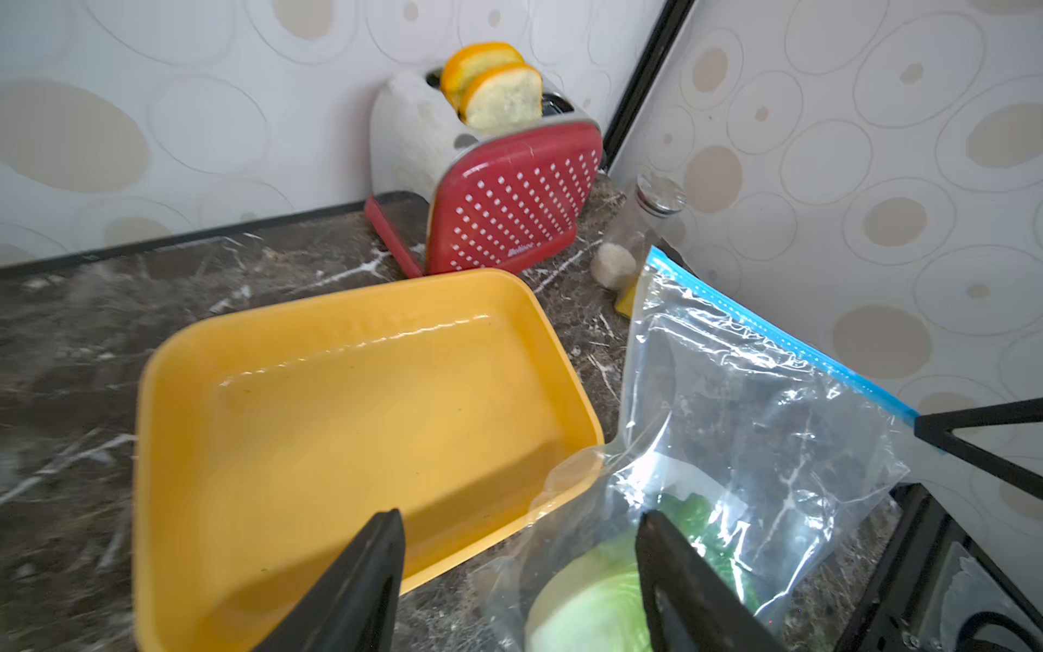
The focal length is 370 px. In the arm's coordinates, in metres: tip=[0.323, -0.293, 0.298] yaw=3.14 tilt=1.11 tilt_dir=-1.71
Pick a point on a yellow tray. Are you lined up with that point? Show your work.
Yellow tray: pixel (324, 411)
Spot straight below the gripper: (431, 584)
Error right in the picture: about -0.124 m
Error up in the picture: about 0.135 m
Picture right, in the arm's axes = (cos(yaw), sin(yaw)) = (cos(3.14), sin(3.14)) = (-1.000, 0.002)
Picture up, in the arm's axes = (-sin(yaw), cos(yaw)) = (-0.002, -1.000)
Move = error right * picture right + error up * picture up = -0.124 * (-1.000, 0.002) + 0.135 * (-0.002, -1.000) = (0.124, -0.135) m
Target = tip + move = (0.323, -0.293) + (0.124, -0.135) = (0.447, -0.428) m
Distance to move = sqrt(0.124^2 + (-0.135)^2) = 0.183 m
Lined up (within 0.02 m)? 0.183 >= 0.02, so no
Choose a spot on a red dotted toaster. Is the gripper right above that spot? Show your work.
Red dotted toaster: pixel (479, 198)
Spot straight below the gripper: (431, 584)
Error right in the picture: about -0.002 m
Error up in the picture: about 0.298 m
Picture right, in the arm's axes = (cos(yaw), sin(yaw)) = (cos(3.14), sin(3.14)) = (-1.000, 0.002)
Picture up, in the arm's axes = (-sin(yaw), cos(yaw)) = (-0.002, -1.000)
Move = error right * picture right + error up * picture up = -0.002 * (-1.000, 0.002) + 0.298 * (-0.002, -1.000) = (0.001, -0.298) m
Target = tip + move = (0.323, -0.293) + (0.001, -0.298) = (0.324, -0.591) m
Distance to move = sqrt(0.001^2 + (-0.298)^2) = 0.298 m
Lined up (within 0.02 m)? 0.298 >= 0.02, so no
